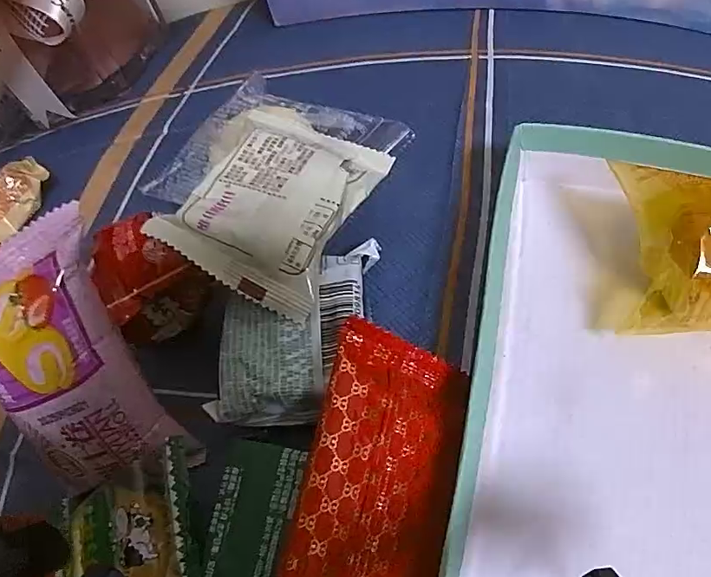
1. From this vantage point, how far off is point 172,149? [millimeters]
~313 millimeters
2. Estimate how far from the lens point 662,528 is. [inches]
~5.3 inches
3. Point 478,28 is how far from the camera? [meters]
~0.318 meters
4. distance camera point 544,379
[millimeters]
~171 millimeters
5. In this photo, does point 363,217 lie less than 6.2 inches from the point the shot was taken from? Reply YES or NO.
NO
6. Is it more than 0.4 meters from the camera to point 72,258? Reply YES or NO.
NO
